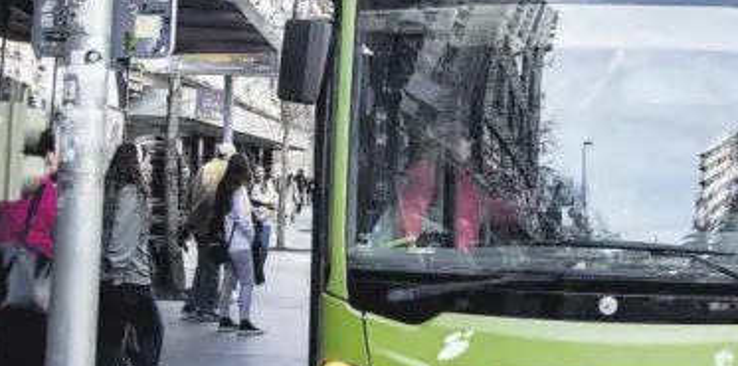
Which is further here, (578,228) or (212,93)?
(212,93)

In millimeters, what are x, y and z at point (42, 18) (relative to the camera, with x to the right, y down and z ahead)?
(-1346, -677, 4877)

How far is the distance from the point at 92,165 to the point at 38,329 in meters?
1.31

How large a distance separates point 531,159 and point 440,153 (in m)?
0.42

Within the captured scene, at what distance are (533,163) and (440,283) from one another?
682 mm

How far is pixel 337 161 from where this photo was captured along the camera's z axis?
534cm

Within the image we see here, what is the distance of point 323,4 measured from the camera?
930 inches

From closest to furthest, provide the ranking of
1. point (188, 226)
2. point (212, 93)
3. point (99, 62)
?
point (99, 62) < point (188, 226) < point (212, 93)

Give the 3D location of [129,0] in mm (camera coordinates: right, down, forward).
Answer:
(-1002, -763, 4940)

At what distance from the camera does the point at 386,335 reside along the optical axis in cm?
509

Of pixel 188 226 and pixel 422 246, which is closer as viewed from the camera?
pixel 422 246

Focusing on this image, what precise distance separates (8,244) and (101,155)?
53.4 inches

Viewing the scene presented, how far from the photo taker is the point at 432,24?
17.4 feet

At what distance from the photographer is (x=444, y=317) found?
16.5ft

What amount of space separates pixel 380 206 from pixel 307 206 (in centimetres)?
4652

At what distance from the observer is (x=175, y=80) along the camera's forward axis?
1373 centimetres

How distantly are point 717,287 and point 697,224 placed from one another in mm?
304

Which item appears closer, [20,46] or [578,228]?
[578,228]

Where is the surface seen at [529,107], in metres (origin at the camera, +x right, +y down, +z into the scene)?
(0.72, -0.34, 5.21)

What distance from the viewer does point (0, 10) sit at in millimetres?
8855

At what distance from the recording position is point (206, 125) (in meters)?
26.3

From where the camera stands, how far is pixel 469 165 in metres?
5.25

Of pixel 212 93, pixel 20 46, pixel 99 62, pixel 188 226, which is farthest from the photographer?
pixel 212 93
